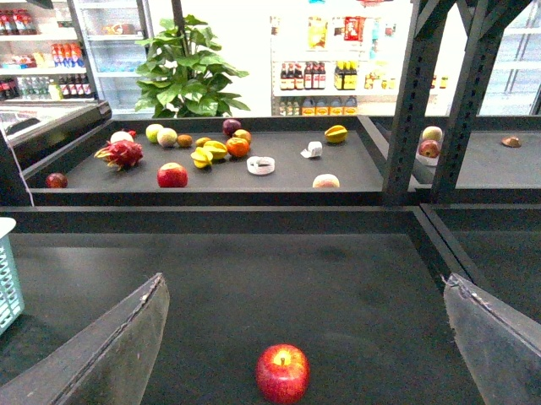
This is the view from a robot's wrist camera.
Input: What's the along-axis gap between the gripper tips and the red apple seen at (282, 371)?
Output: 209 millimeters.
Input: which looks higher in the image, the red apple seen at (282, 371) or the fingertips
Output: The fingertips.
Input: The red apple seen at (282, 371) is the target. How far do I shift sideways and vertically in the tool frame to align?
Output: Right 7 millimeters, then down 358 millimeters.
